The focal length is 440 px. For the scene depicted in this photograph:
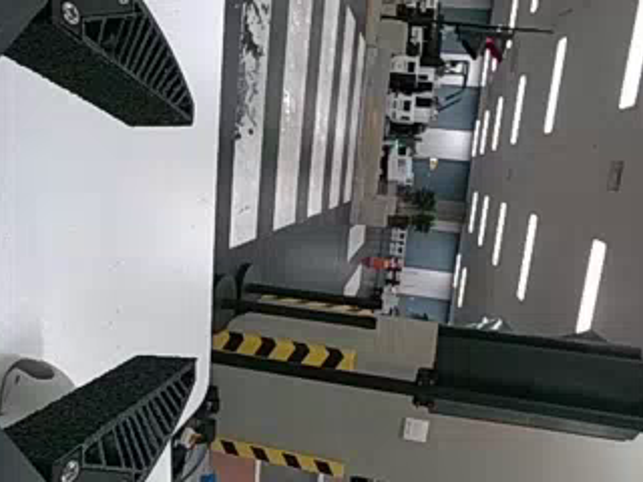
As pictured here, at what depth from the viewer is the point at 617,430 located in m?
1.40

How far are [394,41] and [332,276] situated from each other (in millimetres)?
3552

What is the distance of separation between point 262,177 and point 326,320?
3.604 feet

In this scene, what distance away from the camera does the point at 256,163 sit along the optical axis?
277.9cm

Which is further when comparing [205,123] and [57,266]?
[205,123]

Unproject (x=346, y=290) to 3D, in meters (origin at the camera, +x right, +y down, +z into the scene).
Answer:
(0.432, 0.820, 7.284)

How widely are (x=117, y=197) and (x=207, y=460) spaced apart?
8.105 ft

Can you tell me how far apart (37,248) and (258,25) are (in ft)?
8.21

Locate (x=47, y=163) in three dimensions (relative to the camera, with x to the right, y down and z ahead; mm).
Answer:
(-217, -62, 363)

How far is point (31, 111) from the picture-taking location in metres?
0.34

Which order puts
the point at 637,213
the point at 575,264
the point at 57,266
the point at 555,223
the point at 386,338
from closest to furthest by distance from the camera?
the point at 57,266, the point at 386,338, the point at 637,213, the point at 575,264, the point at 555,223

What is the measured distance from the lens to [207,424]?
2.39 metres

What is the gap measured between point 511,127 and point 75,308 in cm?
914.4

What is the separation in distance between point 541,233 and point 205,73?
5.86m

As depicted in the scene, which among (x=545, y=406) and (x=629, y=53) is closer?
(x=545, y=406)

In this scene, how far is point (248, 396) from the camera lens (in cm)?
247.8

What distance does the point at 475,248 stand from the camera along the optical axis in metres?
11.04

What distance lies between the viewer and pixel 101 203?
42.8 centimetres

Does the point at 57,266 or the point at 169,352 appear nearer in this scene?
the point at 57,266

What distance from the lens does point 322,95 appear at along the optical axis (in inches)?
163.71

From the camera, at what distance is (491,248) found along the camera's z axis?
29.221ft

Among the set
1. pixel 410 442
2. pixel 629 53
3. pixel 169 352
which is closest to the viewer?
pixel 169 352

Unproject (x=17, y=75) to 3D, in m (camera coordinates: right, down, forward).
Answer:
(-0.218, -0.120, 0.330)
